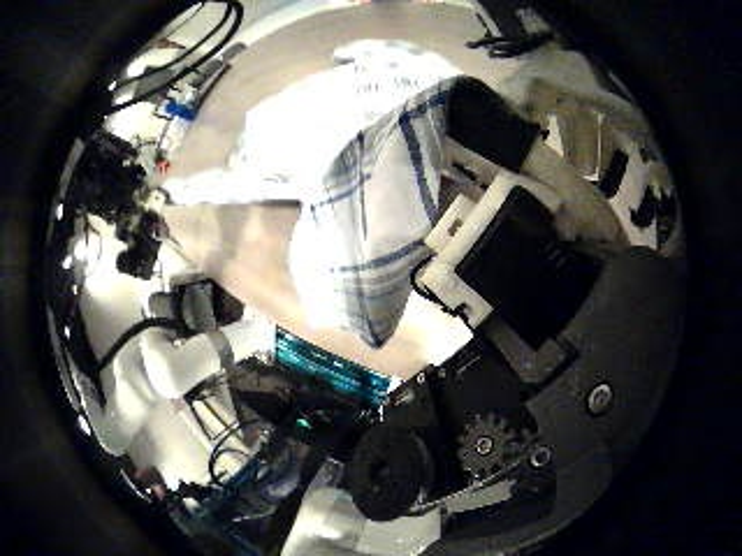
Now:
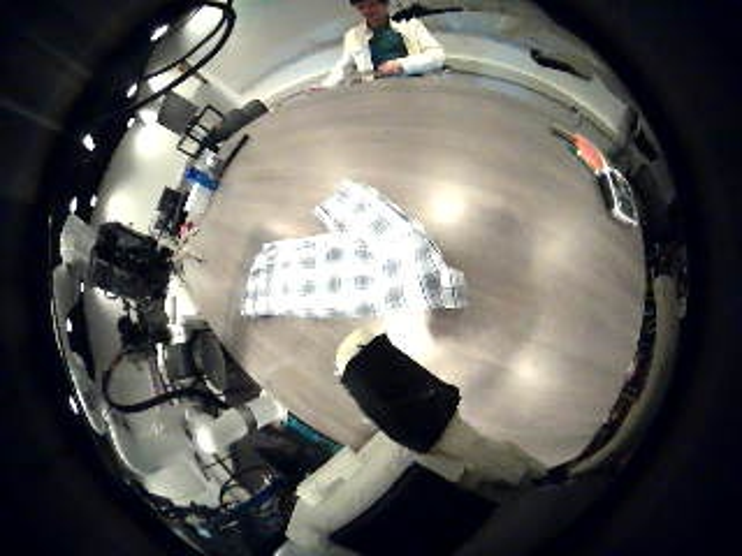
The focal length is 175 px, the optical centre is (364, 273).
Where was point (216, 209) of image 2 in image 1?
[194, 133]
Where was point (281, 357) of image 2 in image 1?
[259, 238]
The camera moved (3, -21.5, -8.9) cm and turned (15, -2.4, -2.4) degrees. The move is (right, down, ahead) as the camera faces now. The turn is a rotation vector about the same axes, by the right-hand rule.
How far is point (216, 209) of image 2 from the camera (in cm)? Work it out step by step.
Same point in image 1: (194, 133)
Lens distortion: too large to triangulate
Estimated depth ≈ 68.9 cm
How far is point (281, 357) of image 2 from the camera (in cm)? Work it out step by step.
Same point in image 1: (259, 238)
Lens distortion: too large to triangulate
Estimated depth ≈ 40.6 cm
